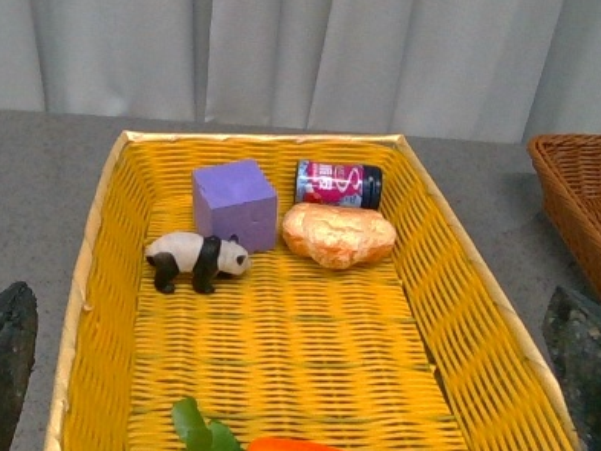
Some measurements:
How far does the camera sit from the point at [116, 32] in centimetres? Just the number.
66
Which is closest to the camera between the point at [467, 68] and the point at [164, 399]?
point at [164, 399]
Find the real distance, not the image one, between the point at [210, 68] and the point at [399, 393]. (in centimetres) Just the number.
42
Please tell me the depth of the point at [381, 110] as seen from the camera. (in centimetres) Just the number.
74
